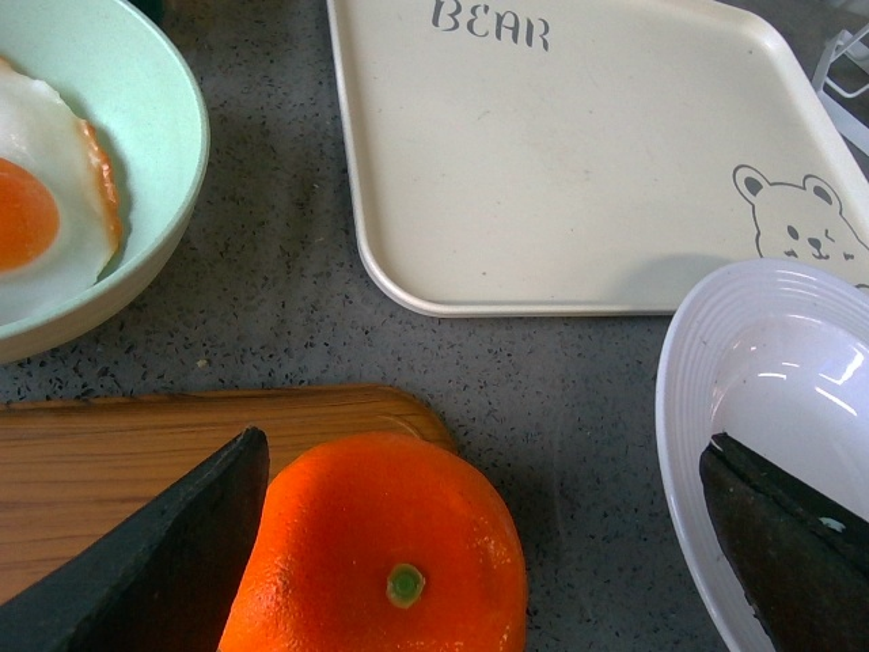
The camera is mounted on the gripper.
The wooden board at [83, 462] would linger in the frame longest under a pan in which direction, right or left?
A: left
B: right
A
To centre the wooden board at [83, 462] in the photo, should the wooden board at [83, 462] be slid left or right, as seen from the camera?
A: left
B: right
B
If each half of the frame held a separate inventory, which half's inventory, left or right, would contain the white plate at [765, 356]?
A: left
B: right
B
